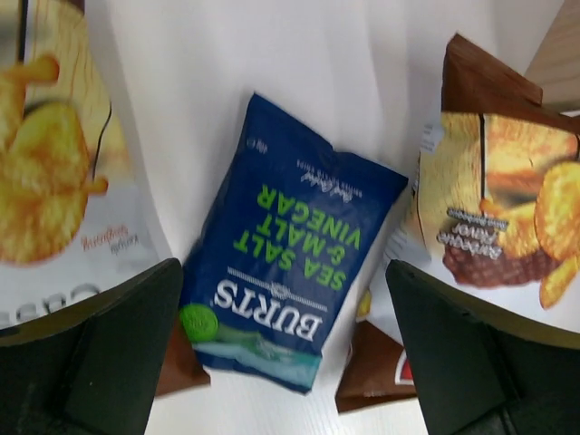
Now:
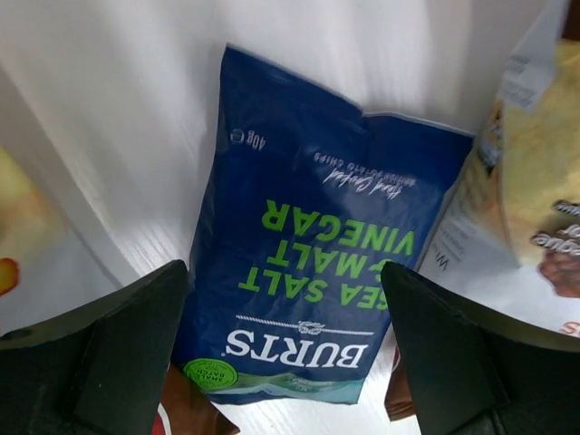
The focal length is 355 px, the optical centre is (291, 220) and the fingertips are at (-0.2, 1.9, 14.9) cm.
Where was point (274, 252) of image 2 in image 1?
[261, 222]
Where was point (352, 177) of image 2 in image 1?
[320, 180]
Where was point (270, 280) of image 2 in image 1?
[256, 244]
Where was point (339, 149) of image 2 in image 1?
[313, 161]
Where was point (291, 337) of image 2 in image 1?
[264, 294]
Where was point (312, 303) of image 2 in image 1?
[283, 269]
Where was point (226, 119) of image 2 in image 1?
[246, 133]
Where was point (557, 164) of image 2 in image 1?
[446, 183]
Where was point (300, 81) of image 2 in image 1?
[295, 120]
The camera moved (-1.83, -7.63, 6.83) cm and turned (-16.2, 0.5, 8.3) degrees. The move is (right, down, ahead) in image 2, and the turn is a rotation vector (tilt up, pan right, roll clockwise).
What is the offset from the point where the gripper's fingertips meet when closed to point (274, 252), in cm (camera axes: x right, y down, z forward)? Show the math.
In image 1: (261, 222)
Lens distortion: small
With the camera's turn undone = (261, 222) rotated by (16.2, -0.5, -8.3) degrees = (250, 124)
Parallax in y = 124 - 252 = -128 px
Pixels from centre = 124 - 220 = -96 px
Depth = (focal length * move down - pixels from centre * move ahead) / parallax = (355 * (-7.63) - (-96) * 6.83) / (-128) = (-2708.65 - (-655.68)) / (-128) = -2052.97 / (-128) = 16.0 cm
Right of the camera = (x - centre x) * depth / focal length = (274 - 291) * 16.0 / 355 = -0.8 cm
Down from the camera = (y - centre y) * depth / focal length = (252 - 220) * 16.0 / 355 = 1.4 cm
From the fingertips = (right, down, depth) - fingertips = (-0.8, 1.4, 16.0) - (-0.2, 1.9, 14.9) = (-0.6, -0.5, 1.1) cm
Between the fingers? maybe
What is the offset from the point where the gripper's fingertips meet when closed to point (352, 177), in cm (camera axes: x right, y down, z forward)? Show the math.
In image 1: (320, 180)
Lens distortion: small
With the camera's turn undone = (320, 180) rotated by (16.2, -0.5, -8.3) degrees = (305, 68)
Parallax in y = 68 - 177 = -109 px
Pixels from centre = 68 - 220 = -152 px
Depth = (focal length * move down - pixels from centre * move ahead) / parallax = (355 * (-7.63) - (-152) * 6.83) / (-109) = (-2708.65 - (-1038.16)) / (-109) = -1670.49 / (-109) = 15.3 cm
Right of the camera = (x - centre x) * depth / focal length = (352 - 291) * 15.3 / 355 = 2.6 cm
Down from the camera = (y - centre y) * depth / focal length = (177 - 220) * 15.3 / 355 = -1.9 cm
From the fingertips = (right, down, depth) - fingertips = (2.6, -1.9, 15.3) - (-0.2, 1.9, 14.9) = (2.8, -3.8, 0.4) cm
Between the fingers? no
